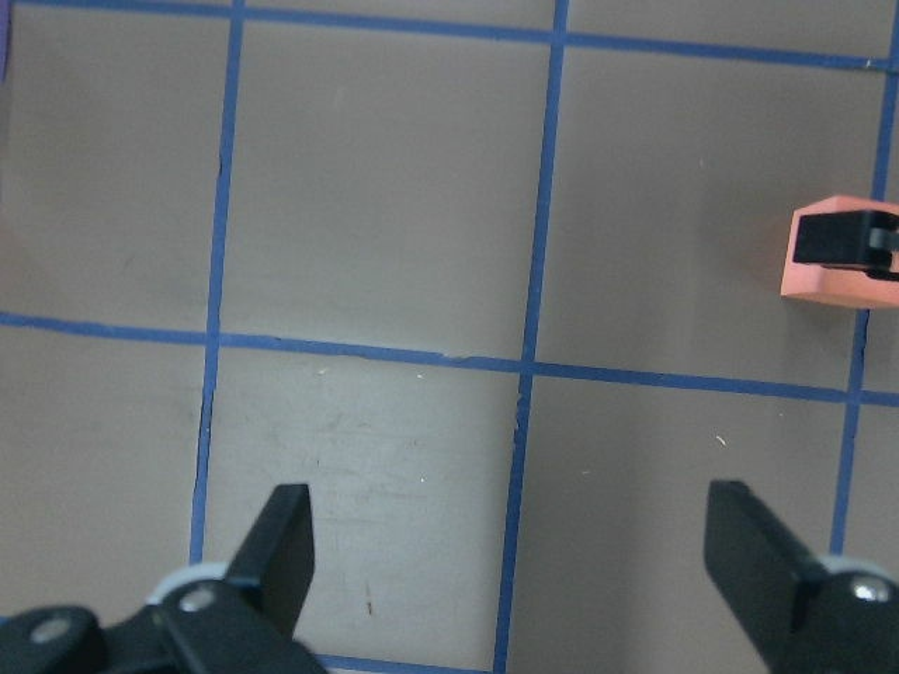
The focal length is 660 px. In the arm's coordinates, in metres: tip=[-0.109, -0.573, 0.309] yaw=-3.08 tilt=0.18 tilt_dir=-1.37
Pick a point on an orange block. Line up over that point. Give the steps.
Orange block: at (806, 281)
Spot straight below the gripper: (498, 372)
Gap right in the picture ≈ 0.212 m
Gap up in the picture ≈ 0.063 m
Picture right, in the arm's axes = (cos(yaw), sin(yaw)) = (cos(-3.08), sin(-3.08)) = (-0.998, -0.062)
Picture up, in the arm's axes = (-sin(yaw), cos(yaw)) = (0.062, -0.998)
Move = gap right × picture right + gap up × picture up = 0.212 × (-0.998, -0.062) + 0.063 × (0.062, -0.998) = (-0.208, -0.076) m
New position = tip + move = (-0.109, -0.573) + (-0.208, -0.076) = (-0.317, -0.649) m
Distance to move = √((-0.208)² + (-0.076)²) = 0.221 m
Lined up before the move (within 0.02 m)? 0.221 ≥ 0.02, so no
